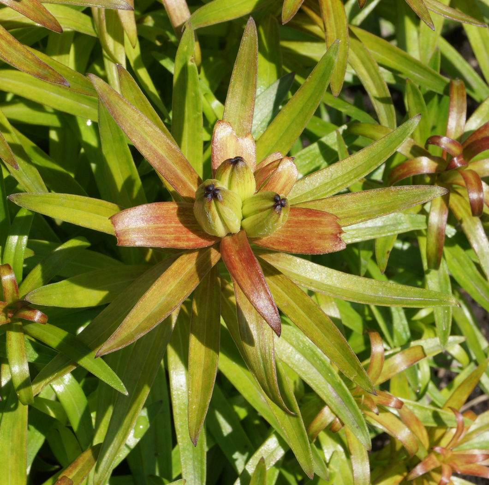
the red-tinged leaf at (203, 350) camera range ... 31.4 cm.
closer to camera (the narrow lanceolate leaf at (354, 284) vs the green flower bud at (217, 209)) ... The green flower bud.
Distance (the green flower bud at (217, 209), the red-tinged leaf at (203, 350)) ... 7.3 cm.
